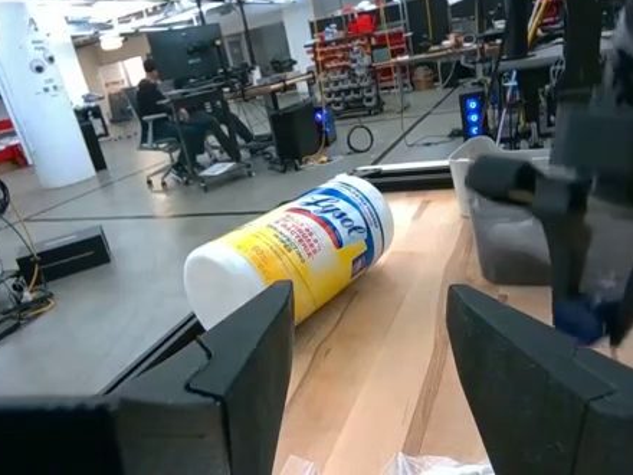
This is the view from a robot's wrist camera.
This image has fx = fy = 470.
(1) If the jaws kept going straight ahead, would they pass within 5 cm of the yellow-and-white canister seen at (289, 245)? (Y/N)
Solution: N
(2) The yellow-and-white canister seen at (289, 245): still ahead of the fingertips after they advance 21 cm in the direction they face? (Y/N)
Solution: Y
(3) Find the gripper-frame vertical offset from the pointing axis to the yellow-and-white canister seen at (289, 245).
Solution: down: 11.1 cm
